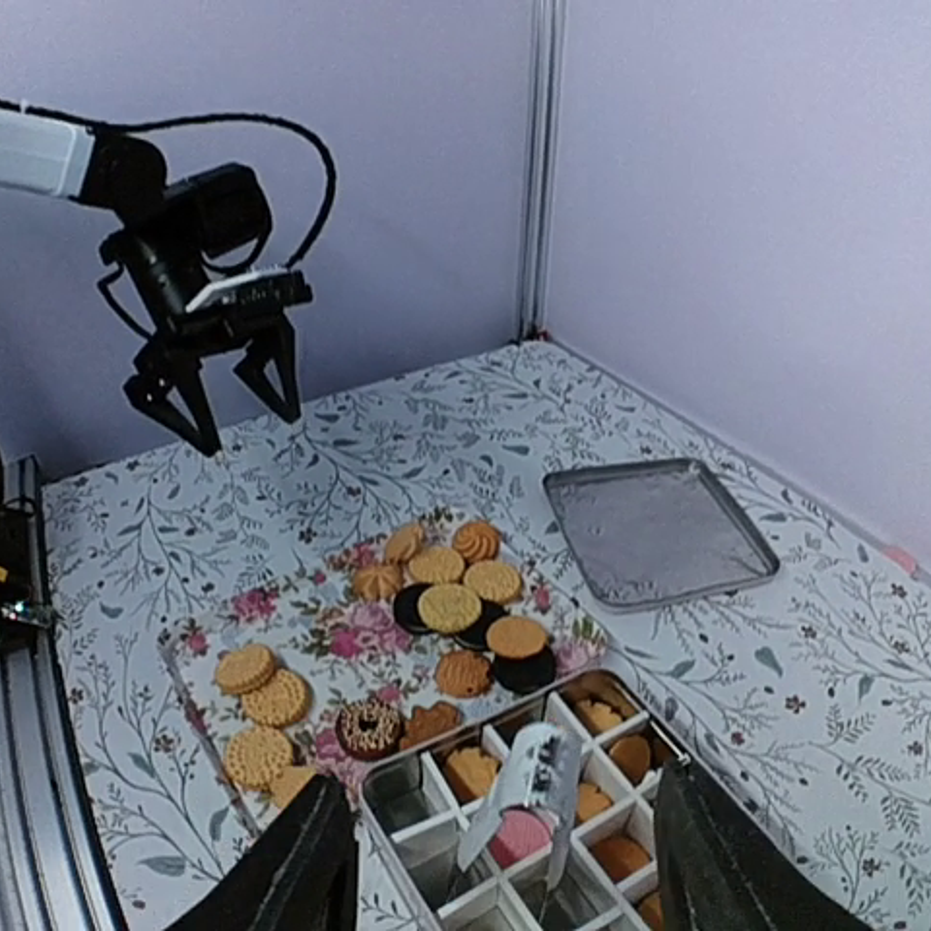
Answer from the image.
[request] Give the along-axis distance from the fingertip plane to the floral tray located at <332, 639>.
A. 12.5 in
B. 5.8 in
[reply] A.
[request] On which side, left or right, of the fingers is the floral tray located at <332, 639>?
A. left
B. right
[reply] A.
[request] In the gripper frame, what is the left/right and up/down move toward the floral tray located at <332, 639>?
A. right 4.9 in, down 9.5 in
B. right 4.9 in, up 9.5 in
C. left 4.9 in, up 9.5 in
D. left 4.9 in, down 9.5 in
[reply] D.
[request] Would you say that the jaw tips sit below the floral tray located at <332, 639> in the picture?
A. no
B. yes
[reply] B.
